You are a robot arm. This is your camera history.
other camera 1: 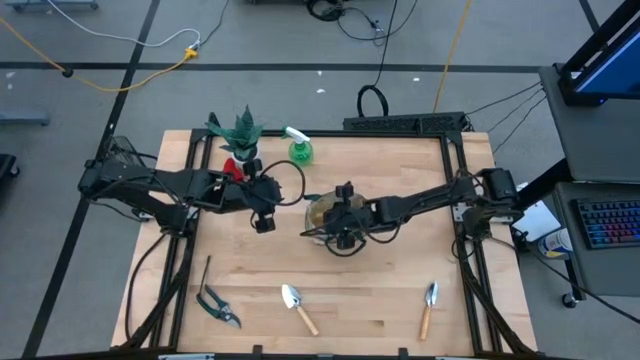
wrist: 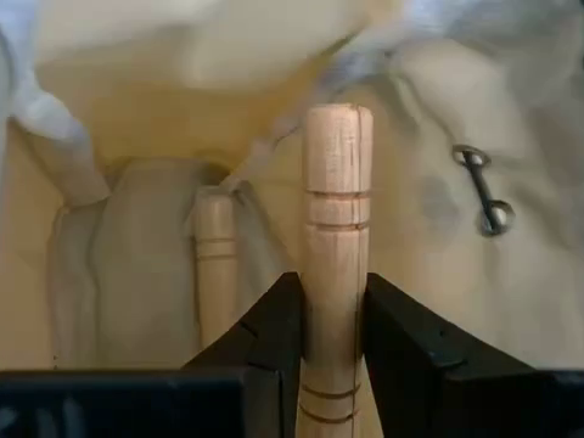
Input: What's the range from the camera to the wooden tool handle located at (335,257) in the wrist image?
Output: Roughly 0.094 m
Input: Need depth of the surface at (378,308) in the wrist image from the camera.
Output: Roughly 0.084 m
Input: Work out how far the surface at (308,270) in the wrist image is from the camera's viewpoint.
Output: Roughly 0.095 m
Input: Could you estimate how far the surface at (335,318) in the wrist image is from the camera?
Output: Roughly 0.092 m
